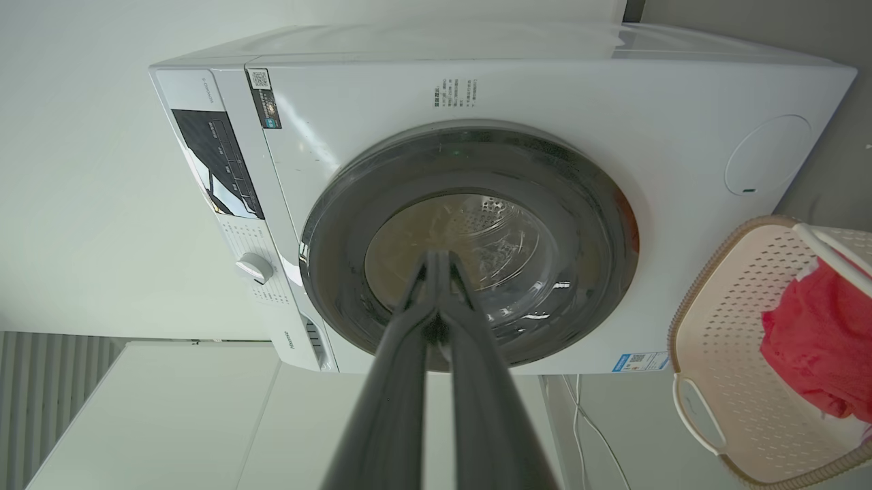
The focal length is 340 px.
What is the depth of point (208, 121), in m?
0.397
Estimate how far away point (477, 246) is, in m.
0.565
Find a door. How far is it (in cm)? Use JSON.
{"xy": [586, 224], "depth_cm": 44.3}
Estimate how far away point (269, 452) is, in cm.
112.0
